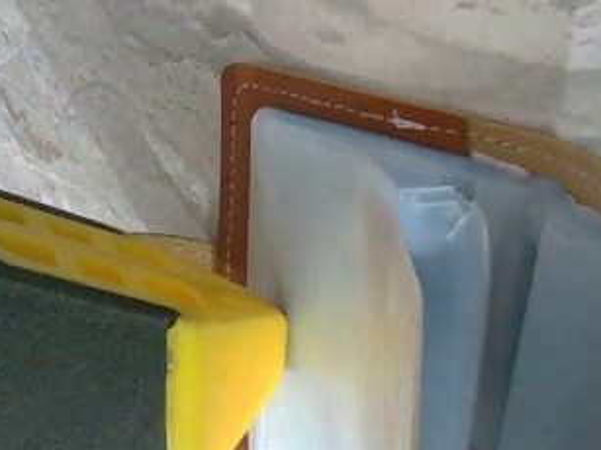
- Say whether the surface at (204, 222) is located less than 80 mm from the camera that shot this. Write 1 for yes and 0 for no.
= 0
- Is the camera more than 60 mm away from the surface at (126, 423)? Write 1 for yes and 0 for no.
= 1
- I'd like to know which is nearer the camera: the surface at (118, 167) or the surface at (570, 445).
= surface at (570, 445)
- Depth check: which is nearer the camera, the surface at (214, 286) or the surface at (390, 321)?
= surface at (390, 321)
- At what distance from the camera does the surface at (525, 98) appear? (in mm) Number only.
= 115
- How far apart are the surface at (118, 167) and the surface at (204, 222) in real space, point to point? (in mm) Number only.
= 33
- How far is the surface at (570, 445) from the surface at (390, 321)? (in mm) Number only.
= 35
